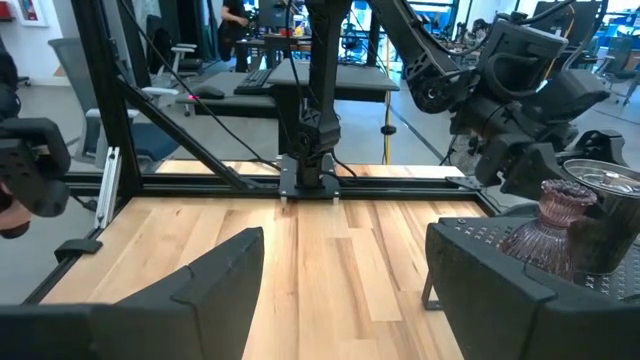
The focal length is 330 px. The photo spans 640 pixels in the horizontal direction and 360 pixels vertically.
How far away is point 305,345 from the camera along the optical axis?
1.260ft

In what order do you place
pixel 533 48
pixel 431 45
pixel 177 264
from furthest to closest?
pixel 177 264
pixel 431 45
pixel 533 48

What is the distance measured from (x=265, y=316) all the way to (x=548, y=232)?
12.90 inches

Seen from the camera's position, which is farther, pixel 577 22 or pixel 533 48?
pixel 577 22

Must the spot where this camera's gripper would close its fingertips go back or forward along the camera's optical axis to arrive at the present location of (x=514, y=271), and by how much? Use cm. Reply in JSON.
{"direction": "back", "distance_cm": 3.8}

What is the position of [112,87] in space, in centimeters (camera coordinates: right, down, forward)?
(-35.2, -16.4, 55.2)

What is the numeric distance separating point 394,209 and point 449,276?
0.587 meters

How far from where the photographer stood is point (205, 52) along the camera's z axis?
4802mm

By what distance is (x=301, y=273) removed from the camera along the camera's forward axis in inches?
19.22

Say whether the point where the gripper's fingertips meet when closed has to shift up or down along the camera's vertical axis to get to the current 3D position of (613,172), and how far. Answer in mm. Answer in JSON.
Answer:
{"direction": "up", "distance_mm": 29}

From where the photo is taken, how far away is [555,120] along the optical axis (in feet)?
1.124

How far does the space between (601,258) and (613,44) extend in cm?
636.1

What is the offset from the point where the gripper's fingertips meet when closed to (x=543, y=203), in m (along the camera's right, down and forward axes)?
(0.188, -0.001, 0.174)

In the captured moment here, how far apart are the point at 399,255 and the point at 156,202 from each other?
1.553 ft

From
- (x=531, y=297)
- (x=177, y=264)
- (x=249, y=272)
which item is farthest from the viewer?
(x=177, y=264)

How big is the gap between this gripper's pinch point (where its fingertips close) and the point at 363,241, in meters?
0.468

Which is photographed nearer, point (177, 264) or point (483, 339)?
point (483, 339)

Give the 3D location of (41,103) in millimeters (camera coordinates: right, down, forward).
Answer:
(-3509, -1015, 4081)

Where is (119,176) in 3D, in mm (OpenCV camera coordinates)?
(-385, -13, 625)

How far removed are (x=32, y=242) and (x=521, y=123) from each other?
723 millimetres

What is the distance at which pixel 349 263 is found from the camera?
1.685 ft

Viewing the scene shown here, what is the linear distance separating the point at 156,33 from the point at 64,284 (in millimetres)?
3989

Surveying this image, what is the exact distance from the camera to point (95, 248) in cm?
50.4

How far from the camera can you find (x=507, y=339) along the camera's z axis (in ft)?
0.223

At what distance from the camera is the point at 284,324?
0.408m

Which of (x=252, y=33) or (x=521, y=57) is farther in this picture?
(x=252, y=33)

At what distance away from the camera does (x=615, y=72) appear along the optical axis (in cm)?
482.7
